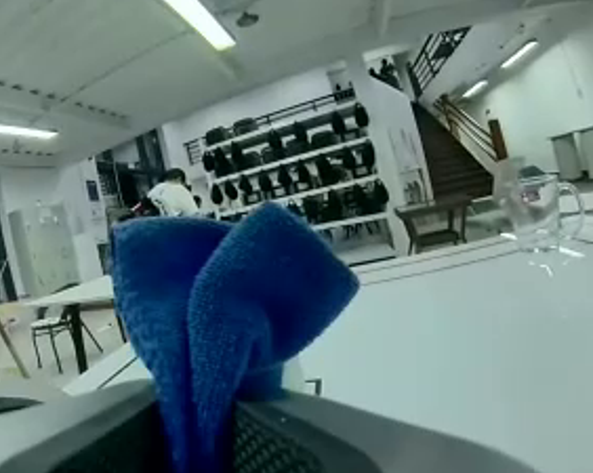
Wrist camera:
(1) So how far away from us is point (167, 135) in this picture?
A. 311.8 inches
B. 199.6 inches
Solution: B
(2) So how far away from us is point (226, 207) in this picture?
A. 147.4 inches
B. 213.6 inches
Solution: A
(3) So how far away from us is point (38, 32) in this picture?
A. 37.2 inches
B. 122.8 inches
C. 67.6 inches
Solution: C
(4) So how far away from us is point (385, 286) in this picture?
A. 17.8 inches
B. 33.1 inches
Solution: A
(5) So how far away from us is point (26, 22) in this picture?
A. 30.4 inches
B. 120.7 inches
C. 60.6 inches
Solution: C
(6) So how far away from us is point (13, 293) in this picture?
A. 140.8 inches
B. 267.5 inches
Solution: A
